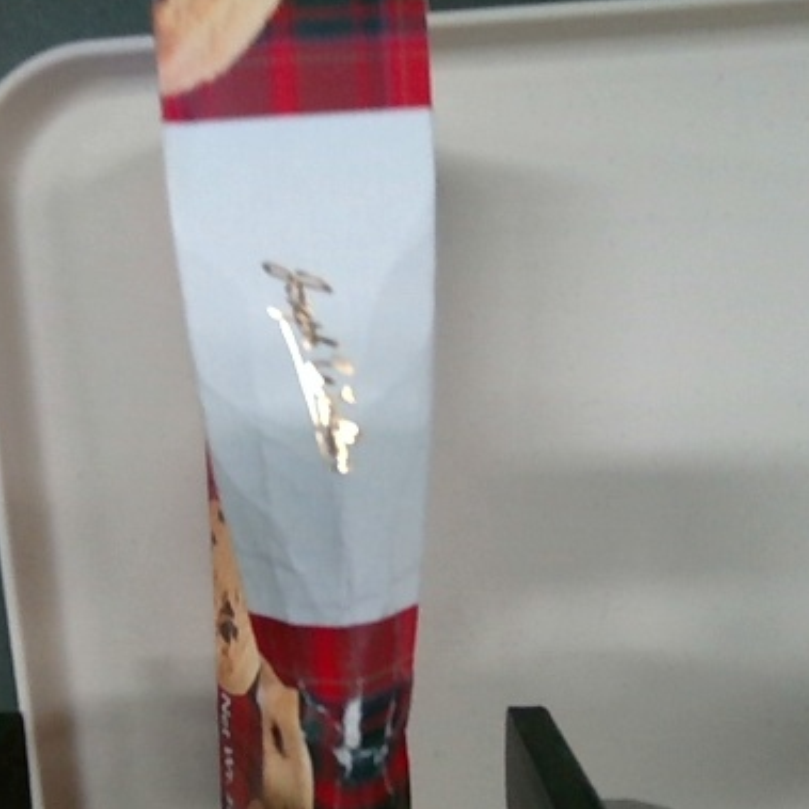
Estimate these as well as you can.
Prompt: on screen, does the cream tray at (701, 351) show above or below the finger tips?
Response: The cream tray at (701, 351) appears above the finger tips in the picture.

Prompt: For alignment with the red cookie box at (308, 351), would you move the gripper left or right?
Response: My answer: right.

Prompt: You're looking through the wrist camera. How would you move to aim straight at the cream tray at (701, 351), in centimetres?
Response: Correction is 10.7 cm to the right and 6.9 cm up.

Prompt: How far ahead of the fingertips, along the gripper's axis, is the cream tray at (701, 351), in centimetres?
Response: About 5.4 cm, forward only.

